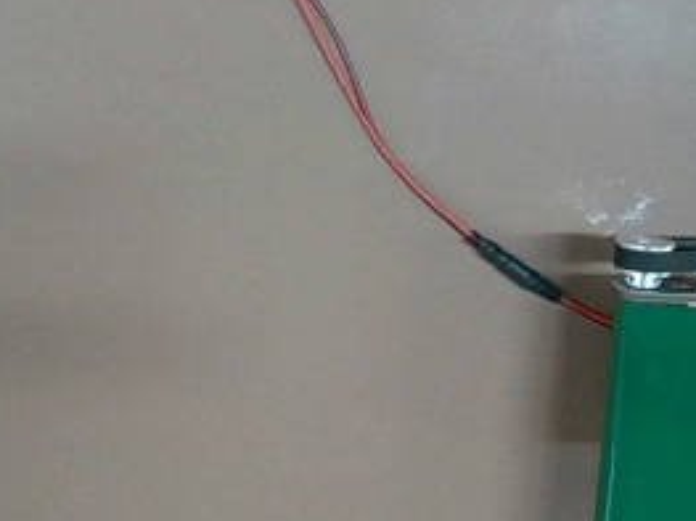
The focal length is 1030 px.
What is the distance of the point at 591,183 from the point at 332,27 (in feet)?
0.527

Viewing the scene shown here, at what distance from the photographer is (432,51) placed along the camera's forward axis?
0.530 m

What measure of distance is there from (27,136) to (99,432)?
0.548 feet

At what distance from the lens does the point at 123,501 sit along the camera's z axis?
1.887 ft

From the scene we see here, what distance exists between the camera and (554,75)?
0.537m

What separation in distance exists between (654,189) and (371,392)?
0.615ft

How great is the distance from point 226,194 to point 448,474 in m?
0.200

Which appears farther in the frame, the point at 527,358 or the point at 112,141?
the point at 527,358

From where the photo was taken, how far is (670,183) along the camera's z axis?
55.4 centimetres

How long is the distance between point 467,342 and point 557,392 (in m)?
0.058

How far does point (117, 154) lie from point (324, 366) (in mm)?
159

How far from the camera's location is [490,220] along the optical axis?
0.552 metres

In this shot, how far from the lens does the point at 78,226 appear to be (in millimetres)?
539

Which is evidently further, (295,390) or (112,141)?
(295,390)

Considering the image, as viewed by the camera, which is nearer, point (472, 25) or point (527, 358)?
point (472, 25)

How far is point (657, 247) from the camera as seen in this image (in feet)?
1.627

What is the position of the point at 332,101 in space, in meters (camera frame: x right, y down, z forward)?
(-0.009, -0.083, 0.532)

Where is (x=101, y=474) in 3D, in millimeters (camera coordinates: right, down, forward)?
(-137, 119, 571)

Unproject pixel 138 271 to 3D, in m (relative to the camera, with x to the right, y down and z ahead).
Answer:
(-0.112, 0.005, 0.546)

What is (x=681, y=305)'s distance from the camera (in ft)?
1.631

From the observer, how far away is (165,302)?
1.808 feet
